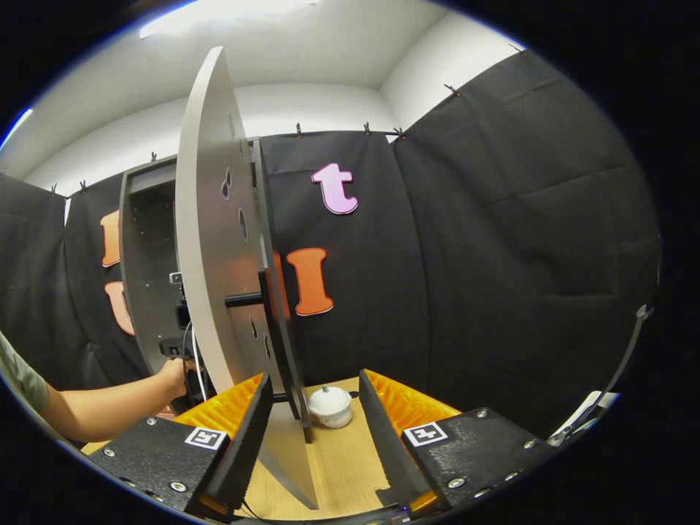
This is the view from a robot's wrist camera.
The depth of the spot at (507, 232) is 739 mm.
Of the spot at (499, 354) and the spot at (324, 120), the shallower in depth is the spot at (499, 354).
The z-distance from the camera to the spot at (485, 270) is 835 mm.
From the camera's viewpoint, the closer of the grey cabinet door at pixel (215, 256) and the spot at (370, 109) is the grey cabinet door at pixel (215, 256).
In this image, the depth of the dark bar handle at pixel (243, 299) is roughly 145 mm.
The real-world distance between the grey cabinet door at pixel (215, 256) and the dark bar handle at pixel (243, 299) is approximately 39 mm.
